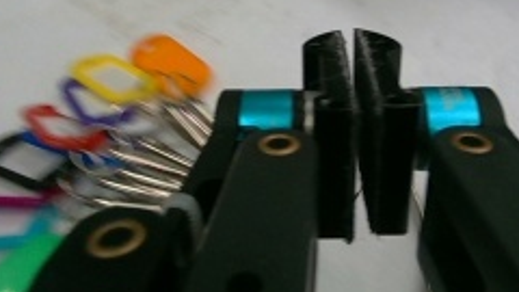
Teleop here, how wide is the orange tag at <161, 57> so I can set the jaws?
around 20 mm

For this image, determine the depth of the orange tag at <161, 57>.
around 209 mm

